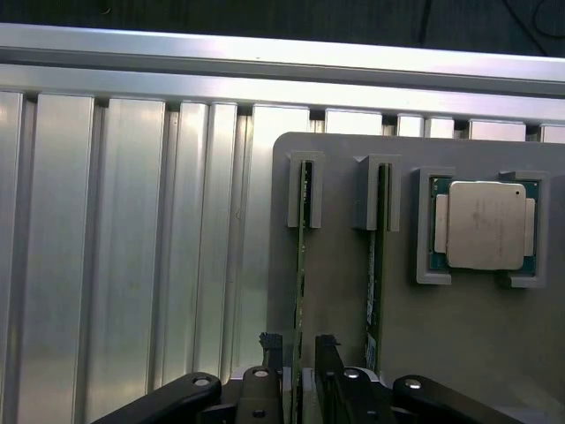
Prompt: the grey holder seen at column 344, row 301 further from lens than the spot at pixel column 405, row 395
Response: Yes.

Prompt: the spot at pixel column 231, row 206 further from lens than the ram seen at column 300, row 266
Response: Yes.

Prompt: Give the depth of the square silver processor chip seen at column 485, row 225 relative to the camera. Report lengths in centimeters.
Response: 16.8 cm.

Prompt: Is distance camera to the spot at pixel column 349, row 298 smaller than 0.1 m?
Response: No.

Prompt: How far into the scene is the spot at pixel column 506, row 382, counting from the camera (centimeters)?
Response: 18.2 cm.

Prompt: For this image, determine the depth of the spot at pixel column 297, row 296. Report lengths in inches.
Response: 6.4 in.

